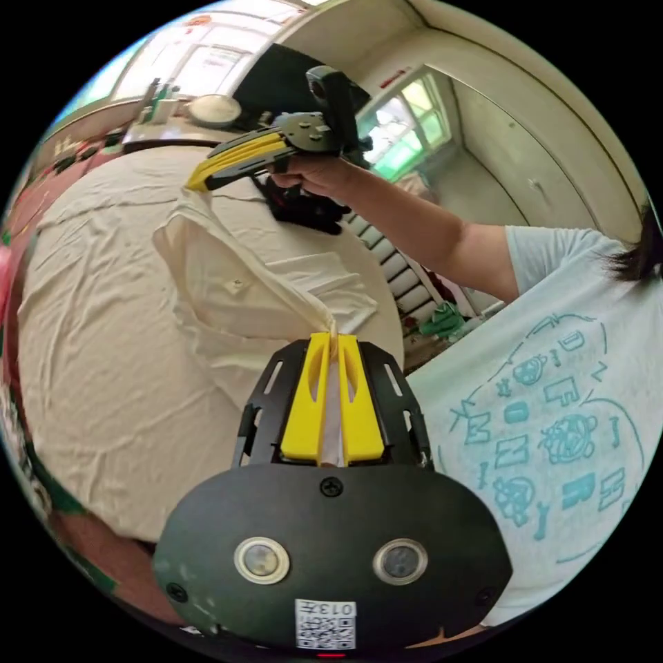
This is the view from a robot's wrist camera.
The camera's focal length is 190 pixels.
**Say which is nearer to the lens: pixel (376, 312) or pixel (224, 208).**
The nearer one is pixel (224, 208).

**In this picture, how far from the camera is pixel (346, 483)?**
4.7 cm.

**Estimate the true distance between pixel (433, 330) and pixel (376, 312).**
Somewhere around 78.9 cm.

**When you look at this picture and think about how far things are from the camera, which would you say is nearer, pixel (433, 330) or pixel (177, 453)?**
Closer: pixel (177, 453)

**How far off is pixel (405, 275) from whoever took this picture?**
Approximately 131.1 cm.

